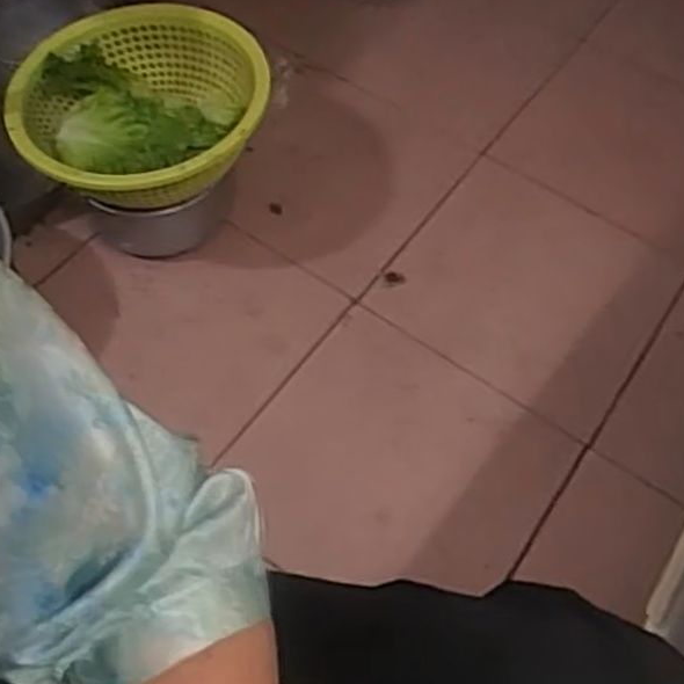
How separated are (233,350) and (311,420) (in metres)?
0.153

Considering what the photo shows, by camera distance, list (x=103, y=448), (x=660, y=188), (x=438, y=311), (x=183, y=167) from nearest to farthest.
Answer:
(x=103, y=448) < (x=183, y=167) < (x=438, y=311) < (x=660, y=188)

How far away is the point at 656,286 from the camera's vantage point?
139.8 centimetres

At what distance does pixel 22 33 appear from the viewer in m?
1.518

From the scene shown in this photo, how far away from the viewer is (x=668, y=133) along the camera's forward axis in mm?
1603

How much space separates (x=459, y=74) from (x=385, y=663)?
1.397 meters

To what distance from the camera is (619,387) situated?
1.296 metres

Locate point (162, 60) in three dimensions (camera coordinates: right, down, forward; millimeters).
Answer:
(-274, -430, 1330)

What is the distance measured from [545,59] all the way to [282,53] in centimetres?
49.8

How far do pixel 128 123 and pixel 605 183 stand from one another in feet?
2.597

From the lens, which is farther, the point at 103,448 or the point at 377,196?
the point at 377,196

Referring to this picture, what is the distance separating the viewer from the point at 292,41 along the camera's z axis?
5.186 ft

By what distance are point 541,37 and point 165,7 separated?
76.3cm

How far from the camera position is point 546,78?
163.1 centimetres

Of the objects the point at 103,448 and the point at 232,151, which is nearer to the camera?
the point at 103,448

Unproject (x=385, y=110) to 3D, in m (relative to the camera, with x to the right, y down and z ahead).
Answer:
(0.079, -0.420, 1.588)

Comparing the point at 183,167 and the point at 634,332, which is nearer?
the point at 183,167

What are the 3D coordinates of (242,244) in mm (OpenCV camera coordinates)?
(-159, -157, 1407)

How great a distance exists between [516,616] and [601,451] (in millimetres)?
913

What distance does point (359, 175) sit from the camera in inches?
56.95

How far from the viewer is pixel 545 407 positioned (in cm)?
132.5

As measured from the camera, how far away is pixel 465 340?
135.3cm

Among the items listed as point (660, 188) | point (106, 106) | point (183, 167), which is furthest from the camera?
point (660, 188)
